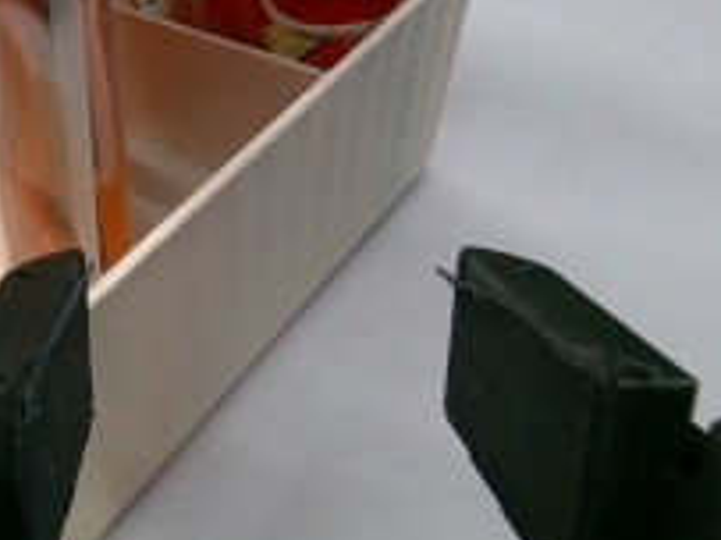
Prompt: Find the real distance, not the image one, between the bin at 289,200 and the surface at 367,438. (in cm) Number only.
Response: 7

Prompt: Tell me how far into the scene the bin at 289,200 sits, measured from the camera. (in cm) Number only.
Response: 19

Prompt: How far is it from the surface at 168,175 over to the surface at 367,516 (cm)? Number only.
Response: 14

